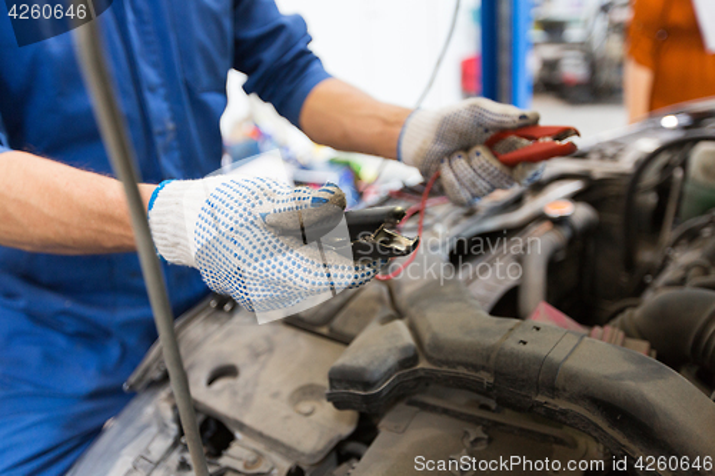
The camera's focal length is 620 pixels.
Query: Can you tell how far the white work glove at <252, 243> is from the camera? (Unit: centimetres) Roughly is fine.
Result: 50cm
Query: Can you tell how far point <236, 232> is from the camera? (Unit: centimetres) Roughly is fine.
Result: 50cm
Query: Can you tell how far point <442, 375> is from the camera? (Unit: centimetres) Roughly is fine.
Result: 58cm
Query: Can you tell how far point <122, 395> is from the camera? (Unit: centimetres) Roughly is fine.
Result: 71cm
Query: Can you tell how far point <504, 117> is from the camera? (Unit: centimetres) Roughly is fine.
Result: 68cm
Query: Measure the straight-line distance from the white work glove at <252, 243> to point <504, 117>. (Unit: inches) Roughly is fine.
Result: 13in
